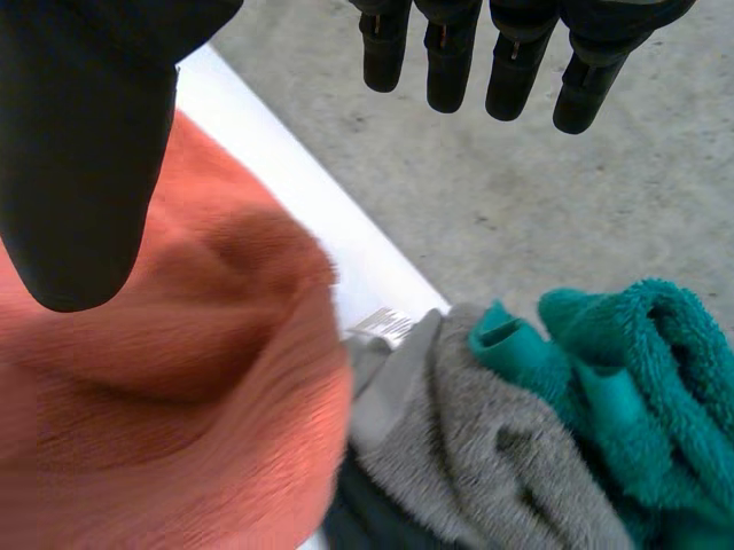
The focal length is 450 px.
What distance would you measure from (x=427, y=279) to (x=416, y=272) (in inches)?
0.72

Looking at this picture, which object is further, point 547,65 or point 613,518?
point 547,65

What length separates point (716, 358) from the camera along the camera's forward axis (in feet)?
0.504

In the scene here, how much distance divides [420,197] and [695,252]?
1.073ft

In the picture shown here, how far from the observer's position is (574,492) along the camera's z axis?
6.79 inches

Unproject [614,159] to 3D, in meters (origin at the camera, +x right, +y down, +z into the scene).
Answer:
(0.289, -0.128, 0.516)

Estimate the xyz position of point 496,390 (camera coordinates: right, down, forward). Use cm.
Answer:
(5.4, 4.8, 18.2)

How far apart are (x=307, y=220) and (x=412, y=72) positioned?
0.248 m

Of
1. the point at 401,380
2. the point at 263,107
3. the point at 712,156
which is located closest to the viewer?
the point at 401,380

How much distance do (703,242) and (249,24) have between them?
0.615 metres

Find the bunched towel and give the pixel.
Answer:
(172, 434)

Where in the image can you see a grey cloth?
[483, 458]

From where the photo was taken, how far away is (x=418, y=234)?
0.600 metres

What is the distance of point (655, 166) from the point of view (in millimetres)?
507

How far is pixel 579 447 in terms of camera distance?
0.584 ft

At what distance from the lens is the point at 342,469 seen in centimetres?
20.7

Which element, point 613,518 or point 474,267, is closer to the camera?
point 613,518

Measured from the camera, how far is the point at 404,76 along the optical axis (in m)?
0.549

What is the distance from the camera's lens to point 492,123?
53.8 centimetres
